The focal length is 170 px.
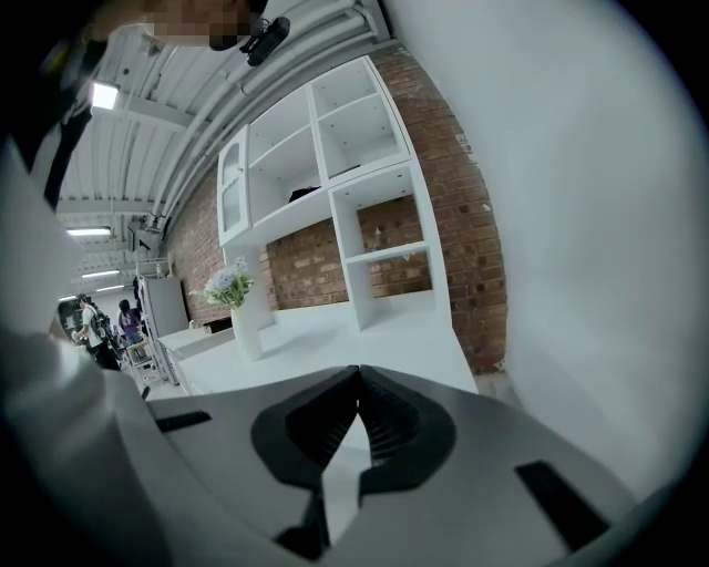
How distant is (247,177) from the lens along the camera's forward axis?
0.625 metres

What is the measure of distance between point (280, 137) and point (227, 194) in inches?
18.42

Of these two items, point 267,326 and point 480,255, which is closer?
point 480,255

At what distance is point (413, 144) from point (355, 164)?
298 mm

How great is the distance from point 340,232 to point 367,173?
198 millimetres

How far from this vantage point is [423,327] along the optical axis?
1.527 ft

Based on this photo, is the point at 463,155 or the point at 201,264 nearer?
the point at 463,155

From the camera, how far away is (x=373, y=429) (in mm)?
81

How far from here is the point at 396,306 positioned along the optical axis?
0.678m

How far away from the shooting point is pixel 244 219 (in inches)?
25.07

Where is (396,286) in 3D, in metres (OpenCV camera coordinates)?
(0.179, 0.011, 0.753)

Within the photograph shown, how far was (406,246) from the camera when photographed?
0.450m

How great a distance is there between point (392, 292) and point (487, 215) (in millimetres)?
540

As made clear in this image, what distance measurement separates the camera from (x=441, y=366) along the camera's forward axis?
277 mm

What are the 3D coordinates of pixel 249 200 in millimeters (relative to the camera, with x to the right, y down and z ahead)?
(-485, -376, 638)

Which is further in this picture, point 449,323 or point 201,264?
point 201,264

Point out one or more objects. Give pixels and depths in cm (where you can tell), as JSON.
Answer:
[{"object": "bright lamp", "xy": [103, 96]}, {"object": "tall cabinet", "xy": [234, 178], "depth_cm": 64.8}]

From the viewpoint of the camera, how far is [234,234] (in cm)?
67.7
